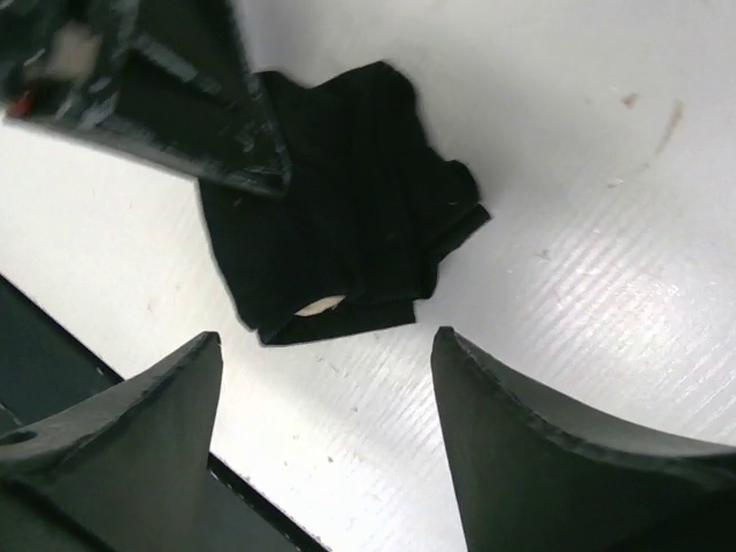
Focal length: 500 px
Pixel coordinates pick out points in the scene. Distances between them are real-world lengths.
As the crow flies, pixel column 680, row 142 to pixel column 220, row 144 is 159 mm.
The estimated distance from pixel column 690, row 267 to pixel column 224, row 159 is 169 mm.
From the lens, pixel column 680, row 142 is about 183 mm away.
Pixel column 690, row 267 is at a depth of 189 mm.
